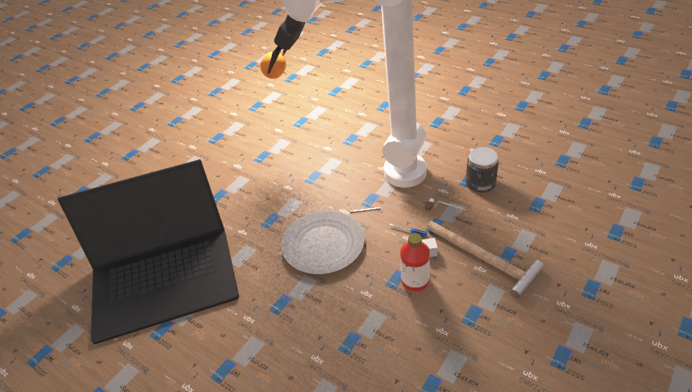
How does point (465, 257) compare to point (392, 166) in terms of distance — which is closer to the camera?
point (465, 257)

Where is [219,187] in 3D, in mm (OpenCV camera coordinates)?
(-380, -26, 1645)

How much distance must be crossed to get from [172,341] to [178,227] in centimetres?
31.6

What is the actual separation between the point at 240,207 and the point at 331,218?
277 millimetres

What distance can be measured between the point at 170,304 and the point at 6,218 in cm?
68.5

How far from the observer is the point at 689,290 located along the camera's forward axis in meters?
1.242

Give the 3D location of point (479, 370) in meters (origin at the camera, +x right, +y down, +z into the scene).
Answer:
(0.280, 0.366, 1.153)

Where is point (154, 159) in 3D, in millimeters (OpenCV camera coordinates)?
(-617, -117, 1771)

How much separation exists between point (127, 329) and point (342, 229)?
0.579 meters

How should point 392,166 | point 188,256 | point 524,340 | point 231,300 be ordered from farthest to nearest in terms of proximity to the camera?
1. point 392,166
2. point 188,256
3. point 231,300
4. point 524,340

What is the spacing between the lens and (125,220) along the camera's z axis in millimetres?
1409

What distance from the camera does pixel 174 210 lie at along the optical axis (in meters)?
1.433

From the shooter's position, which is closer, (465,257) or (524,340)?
(524,340)

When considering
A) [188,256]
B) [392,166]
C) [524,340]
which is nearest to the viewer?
[524,340]

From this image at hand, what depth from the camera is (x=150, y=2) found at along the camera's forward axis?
2.656 meters

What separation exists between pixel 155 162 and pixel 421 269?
97.0 centimetres

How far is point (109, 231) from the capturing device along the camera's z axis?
141.1 centimetres

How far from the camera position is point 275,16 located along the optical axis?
2.416 meters

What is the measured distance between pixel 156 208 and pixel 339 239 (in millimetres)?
479

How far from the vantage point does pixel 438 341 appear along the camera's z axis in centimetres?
121.0

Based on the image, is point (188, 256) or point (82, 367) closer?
point (82, 367)

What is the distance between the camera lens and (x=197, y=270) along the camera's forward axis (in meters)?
1.405

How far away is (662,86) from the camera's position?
179.2cm
